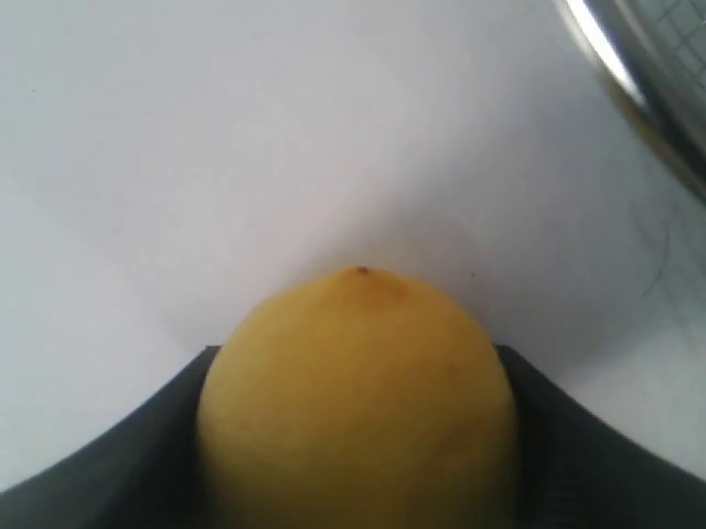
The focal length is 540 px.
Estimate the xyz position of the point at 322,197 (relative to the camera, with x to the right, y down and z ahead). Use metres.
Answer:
(-0.007, -0.010, 0.125)

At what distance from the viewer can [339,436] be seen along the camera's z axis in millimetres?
75

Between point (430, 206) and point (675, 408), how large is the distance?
0.075 metres

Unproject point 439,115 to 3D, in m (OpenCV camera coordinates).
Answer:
(0.020, -0.028, 0.121)

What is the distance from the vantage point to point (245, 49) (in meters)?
0.121

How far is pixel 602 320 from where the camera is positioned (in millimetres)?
127

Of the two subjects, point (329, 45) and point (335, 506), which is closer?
point (335, 506)

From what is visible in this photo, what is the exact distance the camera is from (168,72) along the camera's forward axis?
12.2 cm

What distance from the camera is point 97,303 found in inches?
5.09

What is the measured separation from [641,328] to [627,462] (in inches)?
2.42

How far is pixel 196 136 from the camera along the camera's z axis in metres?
0.124

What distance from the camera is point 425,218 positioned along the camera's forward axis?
4.90 inches

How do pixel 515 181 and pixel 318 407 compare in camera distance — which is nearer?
pixel 318 407

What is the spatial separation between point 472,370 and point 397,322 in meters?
0.014

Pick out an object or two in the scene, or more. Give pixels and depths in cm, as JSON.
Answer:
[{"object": "lemon", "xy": [359, 409], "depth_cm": 7.6}]

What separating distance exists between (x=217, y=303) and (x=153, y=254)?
0.062 feet

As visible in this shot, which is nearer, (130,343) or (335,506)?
(335,506)

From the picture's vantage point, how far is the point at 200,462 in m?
0.088
